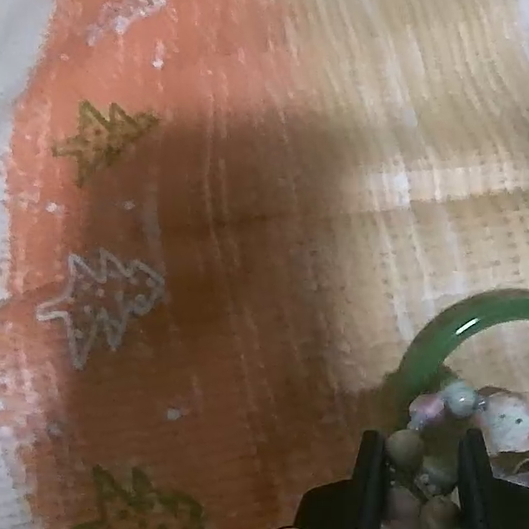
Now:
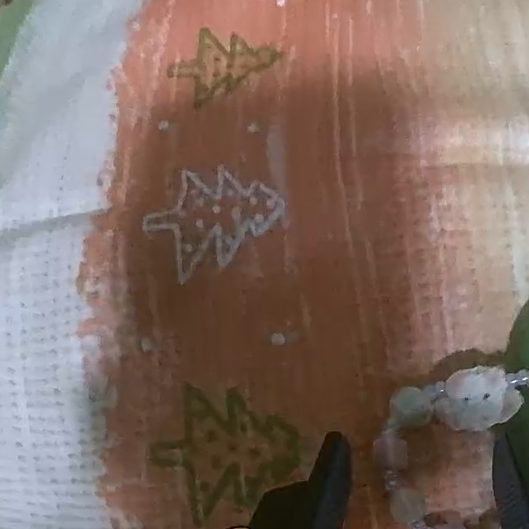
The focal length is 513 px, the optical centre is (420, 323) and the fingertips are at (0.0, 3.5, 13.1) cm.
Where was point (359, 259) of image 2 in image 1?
[240, 328]
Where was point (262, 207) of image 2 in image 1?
[142, 287]
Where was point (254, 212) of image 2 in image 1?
[136, 293]
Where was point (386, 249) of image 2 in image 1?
[265, 314]
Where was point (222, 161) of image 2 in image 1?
[103, 242]
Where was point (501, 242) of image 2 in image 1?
[381, 293]
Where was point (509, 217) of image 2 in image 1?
[387, 265]
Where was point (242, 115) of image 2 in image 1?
[121, 191]
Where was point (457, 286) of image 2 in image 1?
[339, 344]
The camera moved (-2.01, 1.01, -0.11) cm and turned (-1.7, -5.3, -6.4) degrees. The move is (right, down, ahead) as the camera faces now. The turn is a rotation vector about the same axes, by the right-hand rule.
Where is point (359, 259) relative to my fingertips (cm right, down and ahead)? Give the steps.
In image 1: (240, 328)
Lens distortion: too large to triangulate
Depth by eye: about 14.2 cm
Right of the camera = (x - centre x) * depth / focal length = (359 - 420) * 14.2 / 513 = -1.7 cm
Down from the camera = (y - centre y) * depth / focal length = (259 - 323) * 14.2 / 513 = -1.8 cm
Offset = (right, down, depth) - fingertips = (-1.7, -1.8, 14.2) - (0.0, 3.5, 13.1) = (-1.7, -5.3, 1.1) cm
Is that point where the fingertips would close? no
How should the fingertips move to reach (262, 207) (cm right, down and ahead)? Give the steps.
In image 1: (142, 287)
Lens distortion: too large to triangulate
Depth by eye: about 14.2 cm
Right of the camera: about -4.6 cm
Down from the camera: about -3.4 cm
Offset = (right, down, depth) - fingertips = (-4.6, -3.4, 14.2) - (0.0, 3.5, 13.1) = (-4.6, -6.9, 1.1) cm
Is that point where the fingertips would close? no
